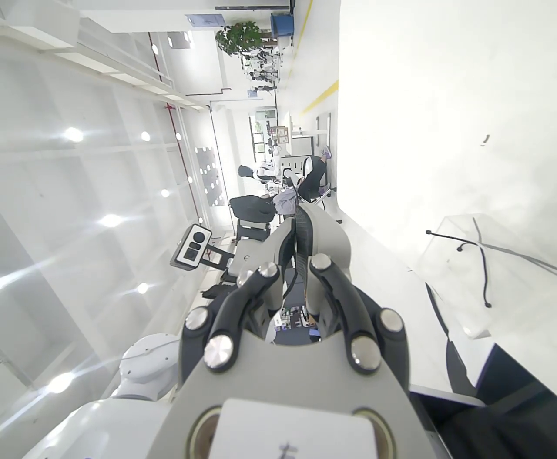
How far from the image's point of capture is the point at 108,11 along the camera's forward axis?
11.753 feet

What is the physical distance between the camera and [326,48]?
261.3cm

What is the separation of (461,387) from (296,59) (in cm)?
572.6

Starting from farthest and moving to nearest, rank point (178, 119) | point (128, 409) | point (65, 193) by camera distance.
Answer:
1. point (178, 119)
2. point (65, 193)
3. point (128, 409)

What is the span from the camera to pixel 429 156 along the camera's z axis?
0.902ft

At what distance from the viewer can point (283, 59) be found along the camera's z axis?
206.92 inches

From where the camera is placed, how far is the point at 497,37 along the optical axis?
0.180 m

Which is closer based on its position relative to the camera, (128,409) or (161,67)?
(128,409)

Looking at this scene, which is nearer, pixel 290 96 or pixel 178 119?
pixel 290 96

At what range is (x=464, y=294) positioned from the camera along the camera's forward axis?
9.45 inches

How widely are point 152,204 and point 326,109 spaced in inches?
196.29

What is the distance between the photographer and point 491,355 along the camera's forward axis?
1.672 ft

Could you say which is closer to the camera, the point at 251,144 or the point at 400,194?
the point at 400,194

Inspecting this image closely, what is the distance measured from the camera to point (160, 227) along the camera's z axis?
17.358 ft

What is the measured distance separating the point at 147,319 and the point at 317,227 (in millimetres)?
6212

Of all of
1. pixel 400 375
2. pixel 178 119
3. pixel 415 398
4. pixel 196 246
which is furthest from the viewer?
pixel 178 119

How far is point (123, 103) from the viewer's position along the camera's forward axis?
4.800 meters

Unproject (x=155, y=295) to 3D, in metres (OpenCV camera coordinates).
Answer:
(-3.500, 2.022, 4.830)

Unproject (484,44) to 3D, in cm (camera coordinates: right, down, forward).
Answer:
(18.9, -17.0, 19.2)

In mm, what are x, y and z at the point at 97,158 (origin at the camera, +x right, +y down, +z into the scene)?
(-4198, -1200, 4117)

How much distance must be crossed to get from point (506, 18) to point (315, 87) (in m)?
3.682

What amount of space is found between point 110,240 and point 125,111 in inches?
125.79

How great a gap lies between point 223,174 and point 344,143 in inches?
270.15
